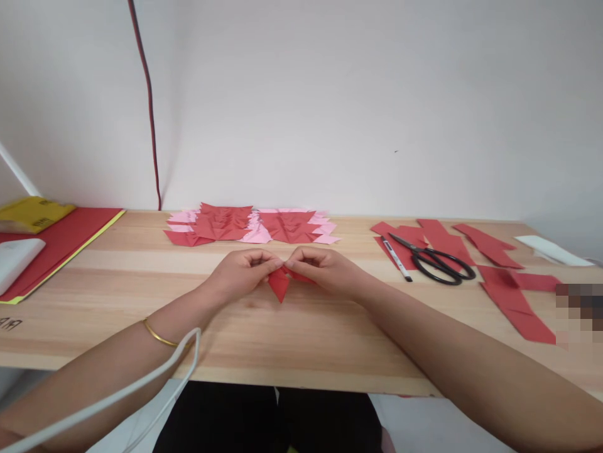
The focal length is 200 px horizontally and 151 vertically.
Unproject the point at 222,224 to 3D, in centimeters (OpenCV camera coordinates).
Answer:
(-16.6, -0.4, 39.6)

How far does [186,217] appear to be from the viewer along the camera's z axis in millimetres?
419

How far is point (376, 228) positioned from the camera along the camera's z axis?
49.5cm

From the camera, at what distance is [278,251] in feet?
1.296

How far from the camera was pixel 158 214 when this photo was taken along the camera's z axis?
0.433m

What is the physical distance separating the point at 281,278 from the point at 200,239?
0.683 ft

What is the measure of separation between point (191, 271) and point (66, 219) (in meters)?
0.394

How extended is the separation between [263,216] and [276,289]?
23.4cm

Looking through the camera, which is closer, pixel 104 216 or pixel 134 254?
pixel 134 254

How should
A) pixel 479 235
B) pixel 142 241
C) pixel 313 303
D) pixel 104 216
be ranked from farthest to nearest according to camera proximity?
pixel 479 235 → pixel 104 216 → pixel 142 241 → pixel 313 303

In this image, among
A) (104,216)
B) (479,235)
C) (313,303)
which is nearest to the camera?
(313,303)

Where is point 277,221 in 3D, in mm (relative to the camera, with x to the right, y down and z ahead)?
(-53, -15, 439)

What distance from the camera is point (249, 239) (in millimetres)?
400

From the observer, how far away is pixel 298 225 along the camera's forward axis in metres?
0.433

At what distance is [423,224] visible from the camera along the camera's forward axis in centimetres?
53.7

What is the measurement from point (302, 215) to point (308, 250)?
0.596ft

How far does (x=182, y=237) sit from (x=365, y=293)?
34.2 centimetres

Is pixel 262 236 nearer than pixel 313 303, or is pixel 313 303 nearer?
pixel 313 303

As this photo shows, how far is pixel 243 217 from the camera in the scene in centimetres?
43.2

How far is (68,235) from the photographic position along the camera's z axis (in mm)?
330

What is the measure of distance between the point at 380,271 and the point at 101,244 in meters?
0.551

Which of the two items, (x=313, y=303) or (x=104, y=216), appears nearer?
(x=313, y=303)

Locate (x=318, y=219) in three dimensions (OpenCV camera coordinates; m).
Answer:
(0.037, -0.022, 0.496)
